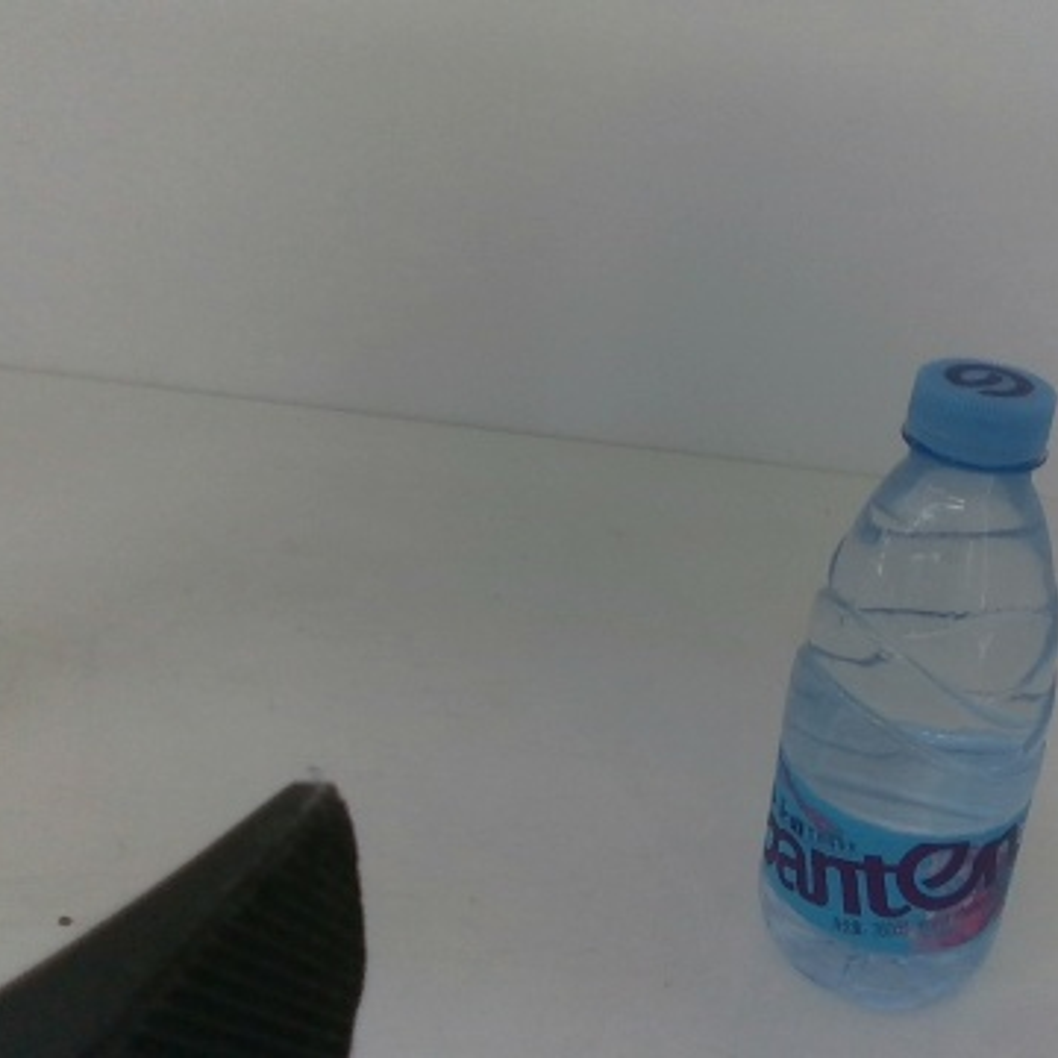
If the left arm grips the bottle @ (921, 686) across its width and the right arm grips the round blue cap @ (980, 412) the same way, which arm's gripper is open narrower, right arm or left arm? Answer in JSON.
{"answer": "right arm"}

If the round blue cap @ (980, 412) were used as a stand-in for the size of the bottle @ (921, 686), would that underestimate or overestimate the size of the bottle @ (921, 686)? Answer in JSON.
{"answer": "underestimate"}

